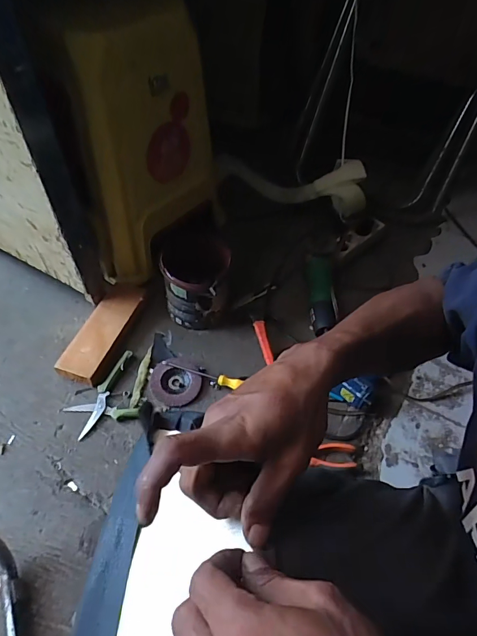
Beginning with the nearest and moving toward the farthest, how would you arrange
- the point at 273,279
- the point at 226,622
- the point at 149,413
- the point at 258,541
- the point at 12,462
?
the point at 226,622
the point at 258,541
the point at 149,413
the point at 12,462
the point at 273,279

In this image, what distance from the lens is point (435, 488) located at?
0.416 m

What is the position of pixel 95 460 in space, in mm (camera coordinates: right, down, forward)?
(-243, 242, 683)

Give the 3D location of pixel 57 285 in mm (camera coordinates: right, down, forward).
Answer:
(-396, -71, 881)

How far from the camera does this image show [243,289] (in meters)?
0.941

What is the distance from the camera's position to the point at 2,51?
493 mm

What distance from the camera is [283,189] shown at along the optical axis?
1101mm

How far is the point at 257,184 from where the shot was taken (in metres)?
1.139

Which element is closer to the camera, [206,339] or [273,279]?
[206,339]

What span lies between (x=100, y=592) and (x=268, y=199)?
98.0cm

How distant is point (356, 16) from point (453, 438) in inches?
45.32

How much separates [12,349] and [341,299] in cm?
70.8

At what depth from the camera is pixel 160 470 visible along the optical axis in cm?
24.0

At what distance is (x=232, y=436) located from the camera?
0.855ft

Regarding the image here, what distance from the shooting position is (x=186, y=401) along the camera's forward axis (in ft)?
2.474

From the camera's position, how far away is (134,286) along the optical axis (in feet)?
2.898

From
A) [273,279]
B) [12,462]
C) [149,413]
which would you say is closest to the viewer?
[149,413]

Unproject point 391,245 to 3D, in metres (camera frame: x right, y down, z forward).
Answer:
(0.404, -0.191, 1.057)

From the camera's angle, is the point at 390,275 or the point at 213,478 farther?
the point at 390,275

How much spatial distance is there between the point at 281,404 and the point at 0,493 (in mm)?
585

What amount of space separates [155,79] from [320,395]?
0.625 m

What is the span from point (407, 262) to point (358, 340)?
2.706 feet

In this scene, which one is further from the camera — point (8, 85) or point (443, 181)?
point (443, 181)
